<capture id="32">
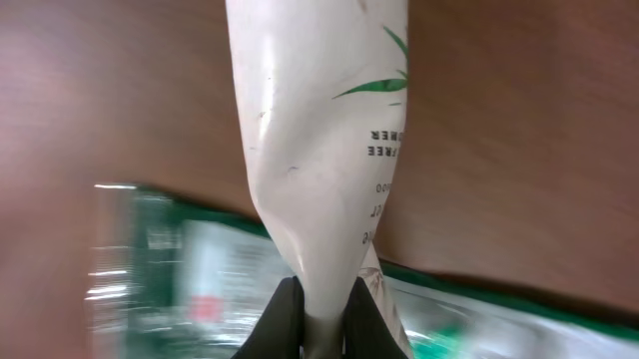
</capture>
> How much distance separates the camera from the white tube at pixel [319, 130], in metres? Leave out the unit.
0.079
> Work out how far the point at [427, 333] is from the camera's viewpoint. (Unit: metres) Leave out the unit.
0.157
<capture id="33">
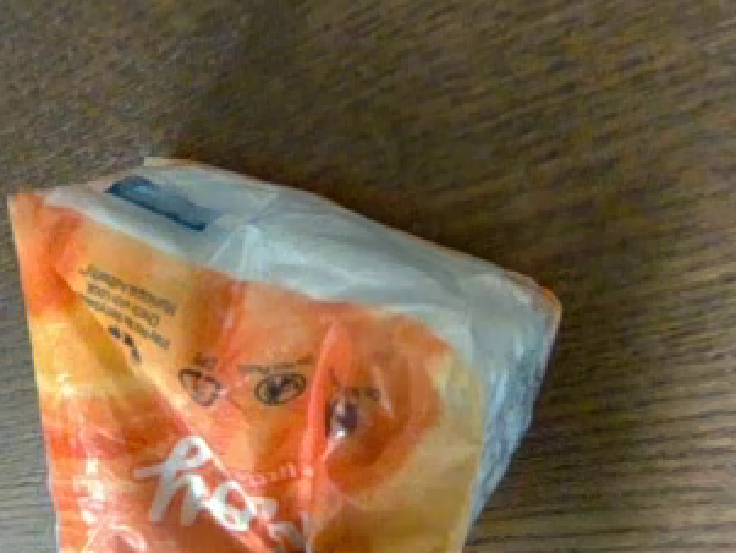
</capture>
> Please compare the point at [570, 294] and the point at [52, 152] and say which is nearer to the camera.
point at [570, 294]
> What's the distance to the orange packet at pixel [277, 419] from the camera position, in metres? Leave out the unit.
0.079
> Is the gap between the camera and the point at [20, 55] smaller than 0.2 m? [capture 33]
yes
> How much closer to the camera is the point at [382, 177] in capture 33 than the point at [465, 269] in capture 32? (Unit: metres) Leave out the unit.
0.063
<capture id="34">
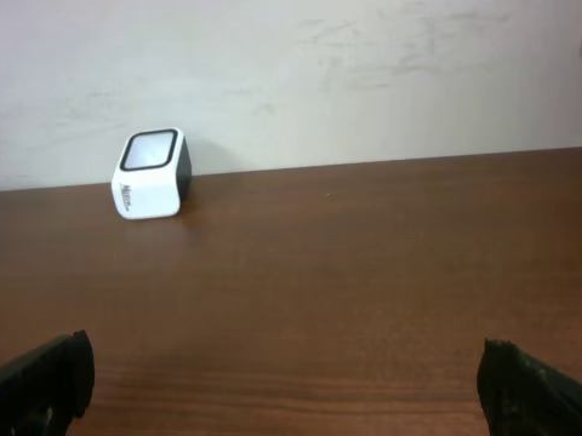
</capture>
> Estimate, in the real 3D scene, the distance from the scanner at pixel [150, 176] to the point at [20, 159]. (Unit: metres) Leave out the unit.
0.325
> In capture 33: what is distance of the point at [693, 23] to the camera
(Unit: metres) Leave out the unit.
0.071
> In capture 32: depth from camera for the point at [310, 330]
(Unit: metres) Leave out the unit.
0.074
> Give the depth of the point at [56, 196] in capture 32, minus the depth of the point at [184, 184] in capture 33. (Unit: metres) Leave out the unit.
0.081
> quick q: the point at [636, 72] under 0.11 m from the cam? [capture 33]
yes
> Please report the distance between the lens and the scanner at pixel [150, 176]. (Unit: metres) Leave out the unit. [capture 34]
0.507
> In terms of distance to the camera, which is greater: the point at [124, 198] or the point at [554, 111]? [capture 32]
point at [124, 198]
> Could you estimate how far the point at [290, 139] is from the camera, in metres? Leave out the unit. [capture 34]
0.606
